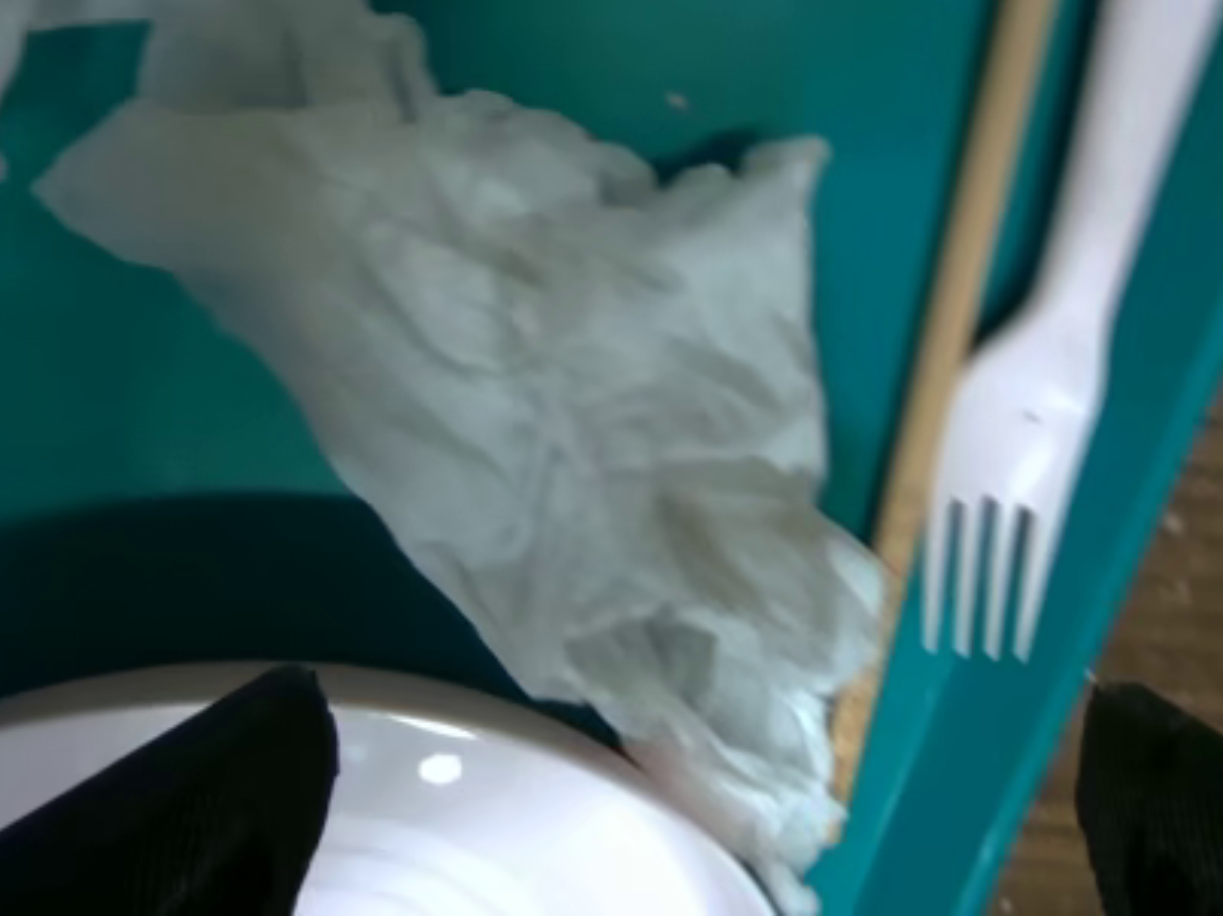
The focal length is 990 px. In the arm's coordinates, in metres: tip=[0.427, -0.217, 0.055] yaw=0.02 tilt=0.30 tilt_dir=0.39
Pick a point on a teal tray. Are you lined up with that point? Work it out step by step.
Teal tray: at (44, 508)
Where the gripper would land: (641, 582)
Gap right in the image ≈ -0.072 m
Gap up in the image ≈ 0.004 m
Image right, in the arm's axes = (cos(yaw), sin(yaw)) = (cos(0.02), sin(0.02)) = (1.000, 0.020)
Image up, in the arm's axes = (-sin(yaw), cos(yaw)) = (-0.020, 1.000)
Move = gap right · image right + gap up · image up = -0.072 · (1.000, 0.020) + 0.004 · (-0.020, 1.000) = (-0.072, 0.003) m
New position = tip + move = (0.427, -0.217) + (-0.072, 0.003) = (0.355, -0.214) m
Length of the move = √((-0.072)² + 0.003²) = 0.072 m
Lined up (within 0.02 m)? 0.072 ≥ 0.02, so no
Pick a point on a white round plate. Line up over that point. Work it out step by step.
White round plate: at (496, 820)
Where the gripper would land: (641, 582)
Gap right in the image ≈ -0.019 m
Gap up in the image ≈ -0.056 m
Image right, in the arm's axes = (cos(yaw), sin(yaw)) = (cos(0.02), sin(0.02)) = (1.000, 0.020)
Image up, in the arm's axes = (-sin(yaw), cos(yaw)) = (-0.020, 1.000)
Move = gap right · image right + gap up · image up = -0.019 · (1.000, 0.020) + (-0.056) · (-0.020, 1.000) = (-0.018, -0.056) m
New position = tip + move = (0.427, -0.217) + (-0.018, -0.056) = (0.409, -0.273) m
Length of the move = √((-0.018)² + (-0.056)²) = 0.059 m
Lined up already (within 0.02 m)? 0.059 ≥ 0.02, so no
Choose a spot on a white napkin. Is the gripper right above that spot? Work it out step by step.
White napkin: at (520, 319)
Where the gripper would land: (641, 582)
Gap right in the image ≈ -0.012 m
Gap up in the image ≈ 0.033 m
Image right, in the arm's axes = (cos(yaw), sin(yaw)) = (cos(0.02), sin(0.02)) = (1.000, 0.020)
Image up, in the arm's axes = (-sin(yaw), cos(yaw)) = (-0.020, 1.000)
Move = gap right · image right + gap up · image up = -0.012 · (1.000, 0.020) + 0.033 · (-0.020, 1.000) = (-0.013, 0.033) m
New position = tip + move = (0.427, -0.217) + (-0.013, 0.033) = (0.414, -0.184) m
Length of the move = √((-0.013)² + 0.033²) = 0.035 m
Lined up (within 0.02 m)? 0.035 ≥ 0.02, so no
